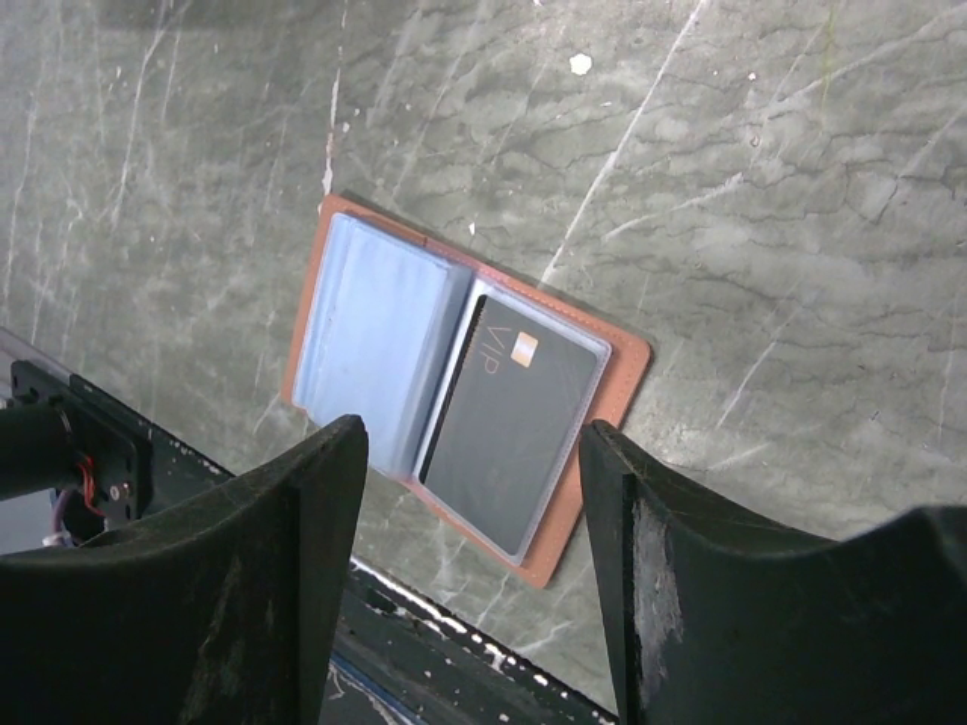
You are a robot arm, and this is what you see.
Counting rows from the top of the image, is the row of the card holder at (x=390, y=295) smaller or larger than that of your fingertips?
smaller
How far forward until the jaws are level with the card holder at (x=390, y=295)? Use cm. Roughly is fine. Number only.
9
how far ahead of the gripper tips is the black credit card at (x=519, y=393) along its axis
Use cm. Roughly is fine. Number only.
5
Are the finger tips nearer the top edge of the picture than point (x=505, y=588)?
yes
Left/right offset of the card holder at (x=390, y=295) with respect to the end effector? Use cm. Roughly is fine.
left 4
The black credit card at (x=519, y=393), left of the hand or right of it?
right
